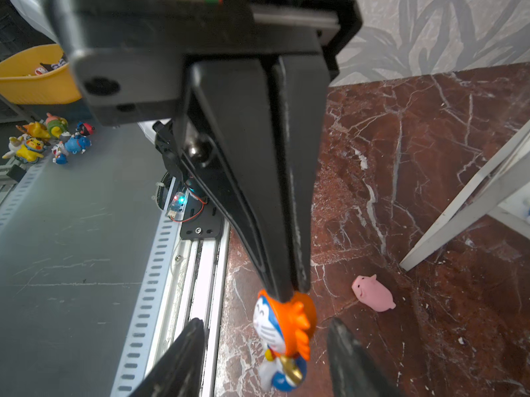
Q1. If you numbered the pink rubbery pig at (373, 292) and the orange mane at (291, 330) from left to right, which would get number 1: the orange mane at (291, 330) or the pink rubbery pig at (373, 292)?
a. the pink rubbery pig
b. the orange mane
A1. b

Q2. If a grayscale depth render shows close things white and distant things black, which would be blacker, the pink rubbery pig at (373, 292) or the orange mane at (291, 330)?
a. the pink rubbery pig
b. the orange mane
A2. a

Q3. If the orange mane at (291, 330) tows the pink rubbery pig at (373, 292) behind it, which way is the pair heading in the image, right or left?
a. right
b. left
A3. b

